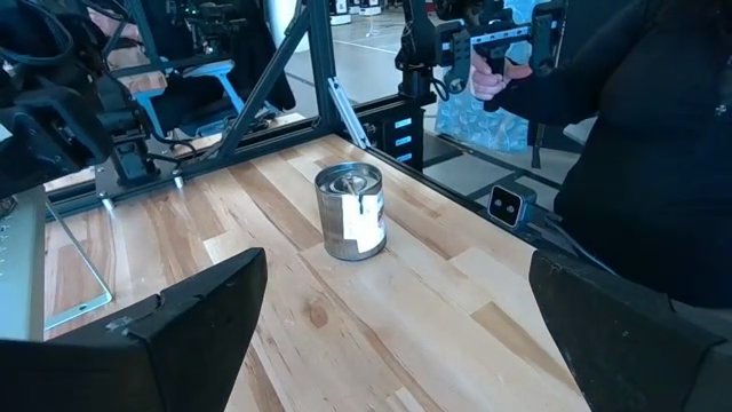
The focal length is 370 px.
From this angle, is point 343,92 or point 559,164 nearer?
point 343,92

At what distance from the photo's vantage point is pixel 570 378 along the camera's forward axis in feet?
0.98

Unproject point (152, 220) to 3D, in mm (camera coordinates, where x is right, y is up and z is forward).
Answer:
(-324, -17, 552)

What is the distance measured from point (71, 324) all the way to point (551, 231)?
1.767 ft

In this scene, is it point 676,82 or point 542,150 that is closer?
point 676,82

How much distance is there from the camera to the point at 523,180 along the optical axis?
2386mm

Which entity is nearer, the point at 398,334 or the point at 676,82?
the point at 398,334

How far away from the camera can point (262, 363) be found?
1.086 ft

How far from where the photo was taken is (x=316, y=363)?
1.073ft

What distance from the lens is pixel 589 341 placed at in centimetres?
8.4

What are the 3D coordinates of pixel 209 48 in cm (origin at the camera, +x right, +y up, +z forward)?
(-68.6, 69.2, 159.0)

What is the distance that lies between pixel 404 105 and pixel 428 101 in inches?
3.18

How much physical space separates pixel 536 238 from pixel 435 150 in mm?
2493

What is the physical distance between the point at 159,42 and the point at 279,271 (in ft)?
5.23

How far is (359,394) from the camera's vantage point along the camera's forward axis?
0.983 feet

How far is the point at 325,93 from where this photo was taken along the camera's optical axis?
0.73 meters

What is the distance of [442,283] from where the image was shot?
399 mm
